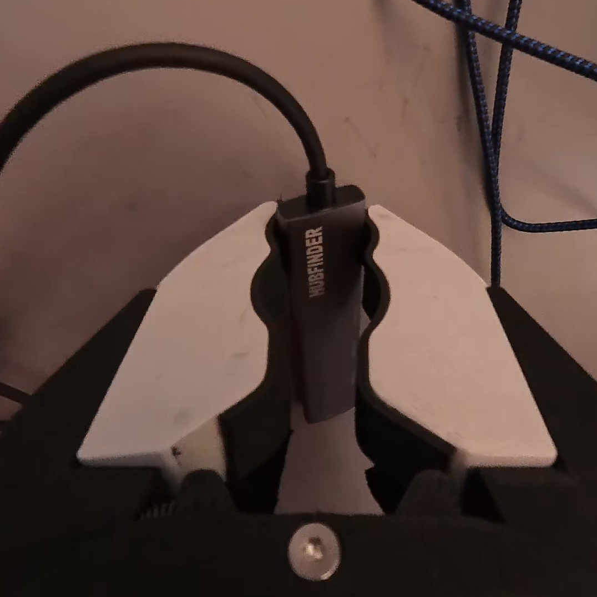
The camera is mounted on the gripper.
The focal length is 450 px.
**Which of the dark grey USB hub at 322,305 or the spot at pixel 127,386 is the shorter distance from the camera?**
Going with the spot at pixel 127,386.

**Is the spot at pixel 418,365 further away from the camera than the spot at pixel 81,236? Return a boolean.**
False

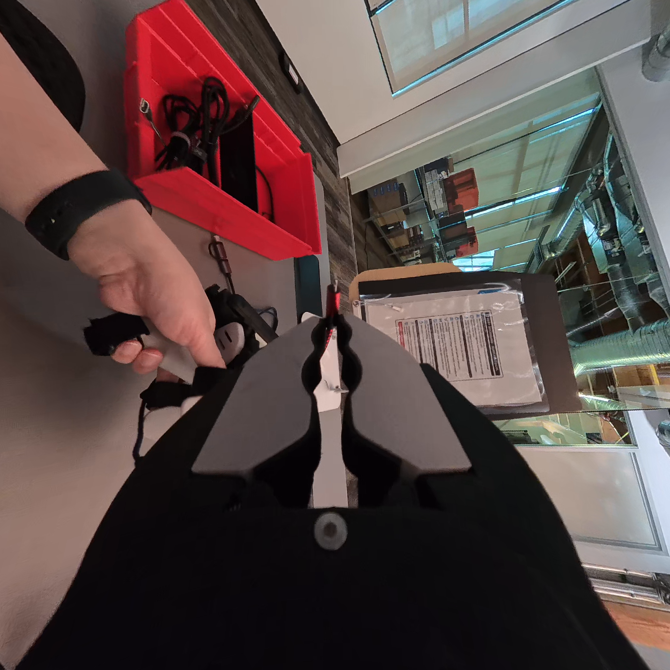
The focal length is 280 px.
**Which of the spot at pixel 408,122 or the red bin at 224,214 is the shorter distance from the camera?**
Going with the red bin at 224,214.

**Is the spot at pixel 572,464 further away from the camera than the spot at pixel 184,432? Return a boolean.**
True

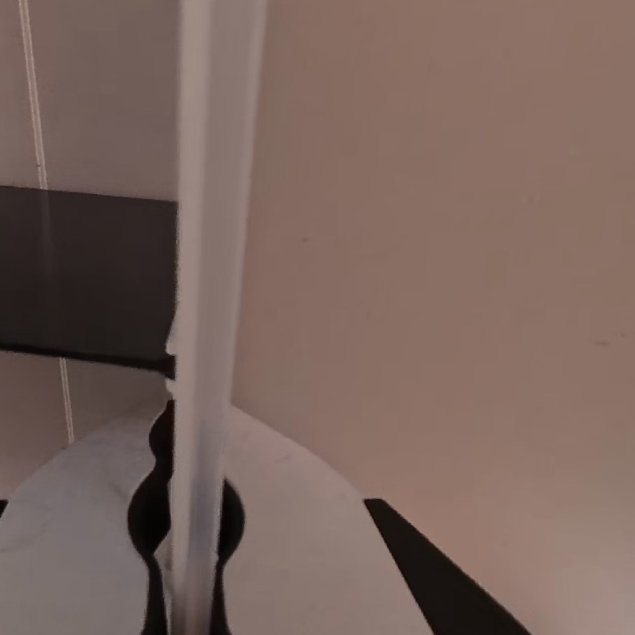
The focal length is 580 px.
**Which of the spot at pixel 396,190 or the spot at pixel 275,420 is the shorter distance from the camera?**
Going with the spot at pixel 396,190.

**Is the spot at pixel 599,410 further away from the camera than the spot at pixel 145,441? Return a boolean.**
True

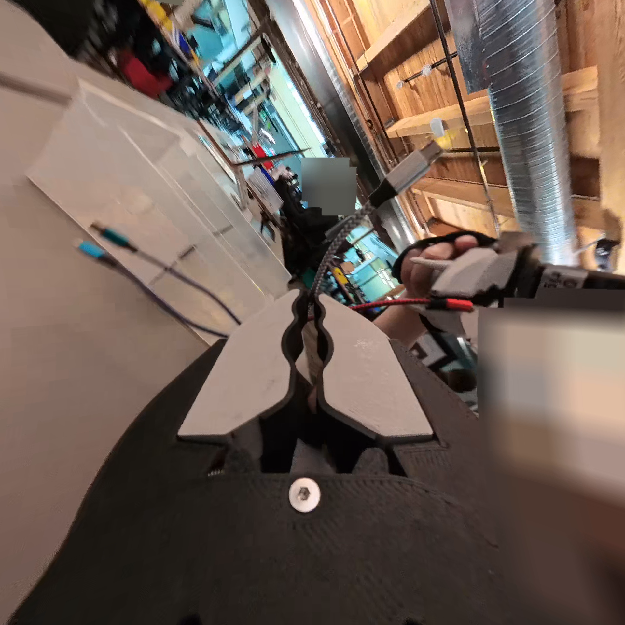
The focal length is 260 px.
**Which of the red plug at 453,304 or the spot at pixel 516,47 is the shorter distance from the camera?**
Going with the red plug at 453,304.

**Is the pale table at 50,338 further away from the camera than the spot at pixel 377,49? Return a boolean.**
False

